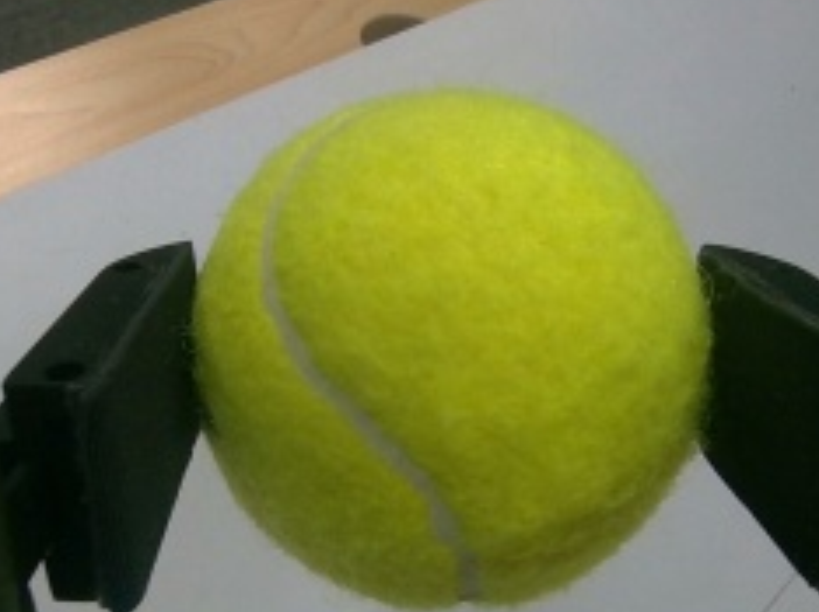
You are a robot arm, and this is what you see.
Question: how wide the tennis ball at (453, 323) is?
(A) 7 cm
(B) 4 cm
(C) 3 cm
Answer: A

